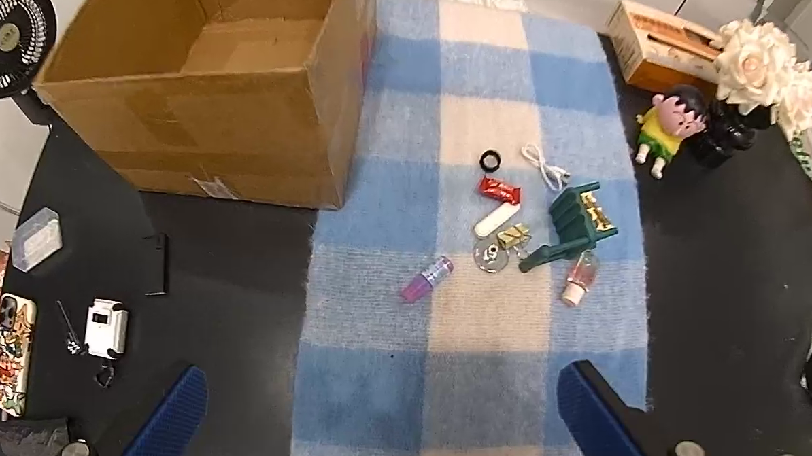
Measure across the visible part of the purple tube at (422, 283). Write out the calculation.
Real size ≈ 6.1 cm
Edge pixels: (404, 301), (449, 259)
Size in the image = √((449 − 404)² + (301 − 259)²) = 62 px
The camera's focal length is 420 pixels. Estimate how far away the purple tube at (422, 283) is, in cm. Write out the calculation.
Depth = focal length × real size ÷ size in the image = 420 × 6.1 ÷ 62 = 41.3 cm
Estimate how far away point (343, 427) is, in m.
0.38
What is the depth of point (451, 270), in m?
0.42
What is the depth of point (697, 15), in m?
1.11
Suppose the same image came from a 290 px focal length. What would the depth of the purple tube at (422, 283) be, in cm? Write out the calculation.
Depth = focal length × real size ÷ size in the image = 290 × 6.1 ÷ 62 = 28.5 cm
